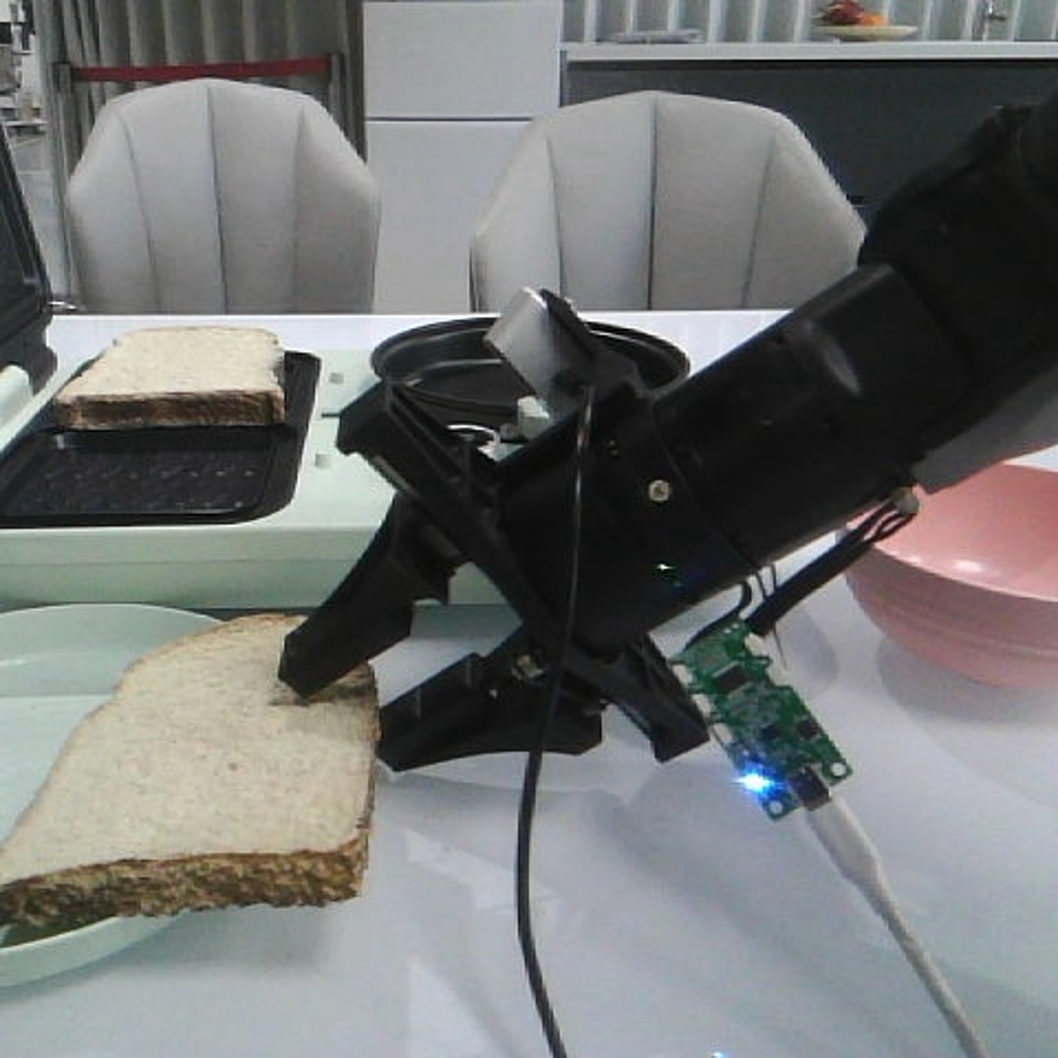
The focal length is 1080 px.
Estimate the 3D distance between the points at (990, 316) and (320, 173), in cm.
162.6
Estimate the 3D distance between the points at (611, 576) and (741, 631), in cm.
4.1
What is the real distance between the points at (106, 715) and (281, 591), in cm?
9.1
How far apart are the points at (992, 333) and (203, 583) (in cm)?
29.0
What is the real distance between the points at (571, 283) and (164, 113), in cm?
80.2
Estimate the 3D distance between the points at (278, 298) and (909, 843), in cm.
160.1
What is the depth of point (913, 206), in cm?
27.0
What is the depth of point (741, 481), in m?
0.279
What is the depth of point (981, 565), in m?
0.476
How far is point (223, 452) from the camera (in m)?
0.515
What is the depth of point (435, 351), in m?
0.628
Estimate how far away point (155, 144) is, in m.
1.758
